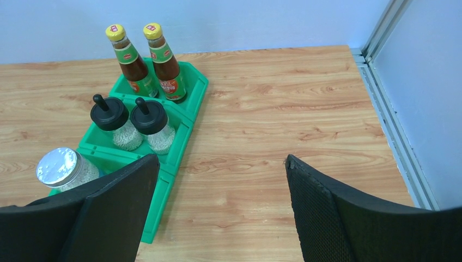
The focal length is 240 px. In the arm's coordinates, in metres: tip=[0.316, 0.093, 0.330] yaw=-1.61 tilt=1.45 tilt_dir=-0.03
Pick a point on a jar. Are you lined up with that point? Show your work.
Jar: pixel (66, 170)
Where the gripper would land if lowered straight down: (236, 238)
Offset right in the image ≈ -0.233 m
Offset up in the image ≈ 0.064 m
Image right, in the arm's axes = (cos(yaw), sin(yaw)) = (cos(-1.61), sin(-1.61)) = (-0.039, -0.999)
Image up, in the arm's axes = (-sin(yaw), cos(yaw)) = (0.999, -0.039)
Move = offset right * image right + offset up * image up = -0.233 * (-0.039, -0.999) + 0.064 * (0.999, -0.039) = (0.073, 0.230) m
Goal = tip + move = (0.316, 0.093) + (0.073, 0.230) = (0.389, 0.323) m
Length of the move = sqrt(0.073^2 + 0.230^2) = 0.241 m
Lined up (within 0.02 m)? 0.241 >= 0.02, so no
